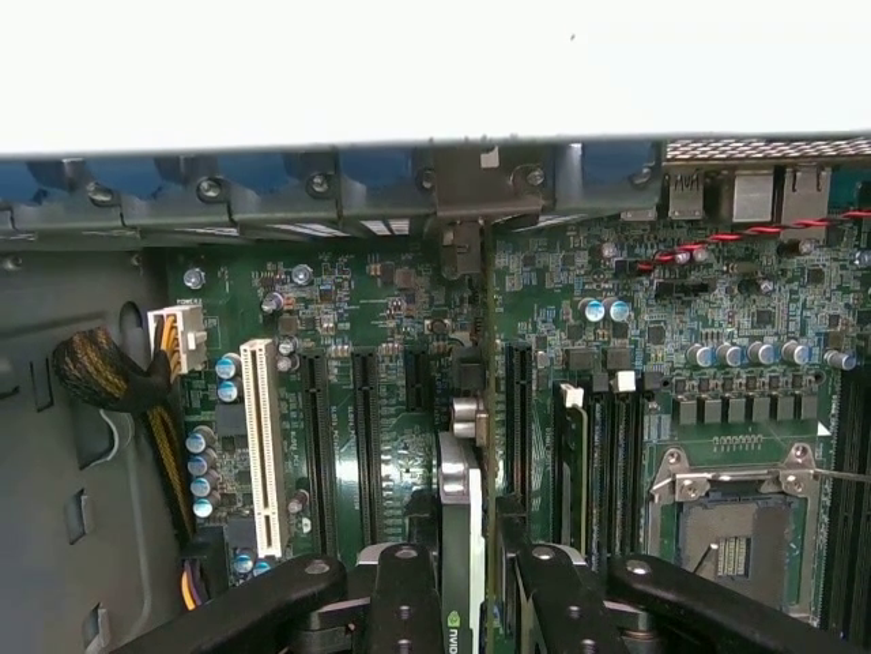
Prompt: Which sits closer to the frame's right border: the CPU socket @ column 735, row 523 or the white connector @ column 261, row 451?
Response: the CPU socket

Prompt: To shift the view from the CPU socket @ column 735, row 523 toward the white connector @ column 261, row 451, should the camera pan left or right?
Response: left

